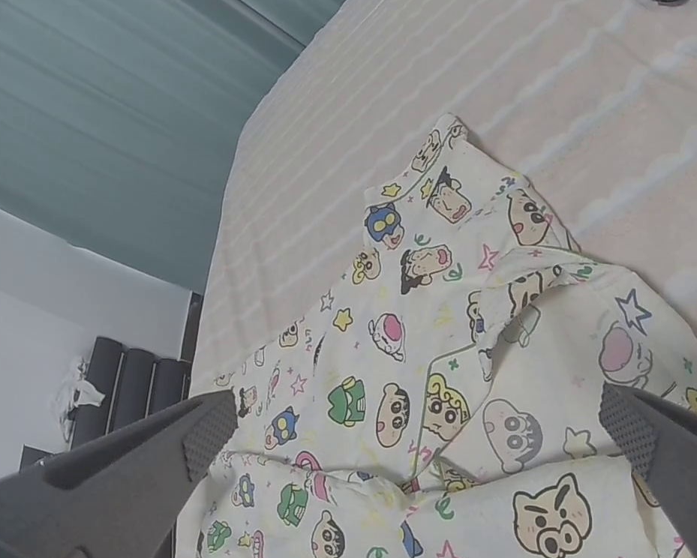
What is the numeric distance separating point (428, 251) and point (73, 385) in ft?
7.018

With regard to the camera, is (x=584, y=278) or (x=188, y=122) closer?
(x=584, y=278)

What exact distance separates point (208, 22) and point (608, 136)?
4.837ft

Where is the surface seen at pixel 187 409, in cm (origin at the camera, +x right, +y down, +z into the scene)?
(-3.7, 3.0, 8.6)

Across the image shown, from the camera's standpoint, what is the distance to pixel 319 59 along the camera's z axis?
938 millimetres

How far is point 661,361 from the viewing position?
172mm

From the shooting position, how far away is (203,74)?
138.8 cm

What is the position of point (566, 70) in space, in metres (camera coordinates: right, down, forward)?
(0.196, -0.185, 0.284)

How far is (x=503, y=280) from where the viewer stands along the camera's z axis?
0.243m

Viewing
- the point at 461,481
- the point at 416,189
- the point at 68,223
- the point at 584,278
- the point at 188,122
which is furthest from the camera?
the point at 68,223

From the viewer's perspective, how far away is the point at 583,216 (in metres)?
0.242

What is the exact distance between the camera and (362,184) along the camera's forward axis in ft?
1.663

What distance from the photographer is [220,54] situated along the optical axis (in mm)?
1321

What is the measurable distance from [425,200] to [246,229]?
549 millimetres

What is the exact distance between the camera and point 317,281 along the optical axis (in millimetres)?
516

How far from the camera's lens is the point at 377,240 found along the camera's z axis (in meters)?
0.402

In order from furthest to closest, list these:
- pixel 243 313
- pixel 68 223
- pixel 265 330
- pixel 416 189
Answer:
1. pixel 68 223
2. pixel 243 313
3. pixel 265 330
4. pixel 416 189

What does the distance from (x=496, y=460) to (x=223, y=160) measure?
1.772 metres

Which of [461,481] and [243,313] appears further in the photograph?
[243,313]

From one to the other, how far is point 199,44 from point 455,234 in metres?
1.443

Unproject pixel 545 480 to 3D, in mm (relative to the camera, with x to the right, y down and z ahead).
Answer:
(96, 107, 177)

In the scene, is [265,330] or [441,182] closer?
[441,182]

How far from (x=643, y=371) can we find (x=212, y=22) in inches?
62.24
